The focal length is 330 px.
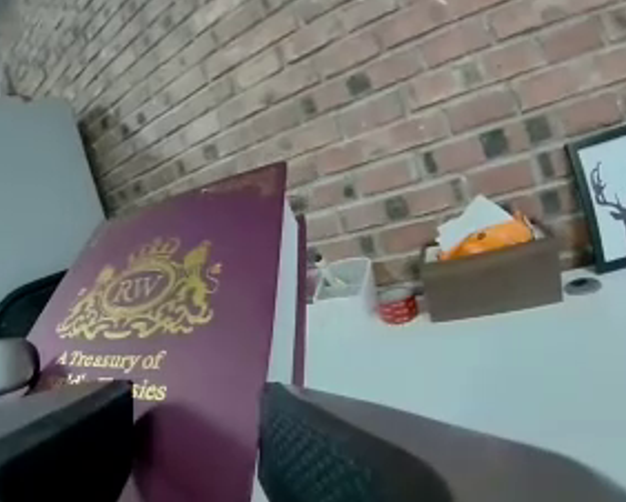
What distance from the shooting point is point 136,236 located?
0.155m

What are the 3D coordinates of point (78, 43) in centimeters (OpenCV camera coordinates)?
(-70.6, -67.4, 77.1)

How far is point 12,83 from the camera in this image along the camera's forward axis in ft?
3.184

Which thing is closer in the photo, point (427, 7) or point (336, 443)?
point (336, 443)

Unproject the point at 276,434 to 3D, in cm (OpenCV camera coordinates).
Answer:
(-0.9, 5.8, 10.2)

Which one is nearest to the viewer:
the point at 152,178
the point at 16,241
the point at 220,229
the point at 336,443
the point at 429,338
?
the point at 336,443

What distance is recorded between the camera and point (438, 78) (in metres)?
0.545

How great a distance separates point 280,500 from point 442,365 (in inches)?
15.20

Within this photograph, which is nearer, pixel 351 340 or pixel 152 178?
pixel 351 340

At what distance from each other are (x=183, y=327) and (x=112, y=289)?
4.6 cm

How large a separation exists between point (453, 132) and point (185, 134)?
582 millimetres

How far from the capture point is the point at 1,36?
917 mm

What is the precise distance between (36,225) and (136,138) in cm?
36.5

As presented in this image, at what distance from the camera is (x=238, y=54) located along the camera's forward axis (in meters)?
0.638

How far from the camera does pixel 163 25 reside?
0.667 metres

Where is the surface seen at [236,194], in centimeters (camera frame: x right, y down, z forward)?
(-3.5, -2.7, 15.5)

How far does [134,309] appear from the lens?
0.126 m

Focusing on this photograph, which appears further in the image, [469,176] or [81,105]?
[81,105]

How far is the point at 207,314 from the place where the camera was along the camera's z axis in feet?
0.399

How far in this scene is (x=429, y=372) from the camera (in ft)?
1.421

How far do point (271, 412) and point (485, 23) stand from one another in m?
0.643

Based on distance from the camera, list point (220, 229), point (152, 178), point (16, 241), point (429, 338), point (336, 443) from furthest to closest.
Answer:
point (152, 178) → point (16, 241) → point (429, 338) → point (220, 229) → point (336, 443)

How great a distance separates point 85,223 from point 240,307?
88.3 cm
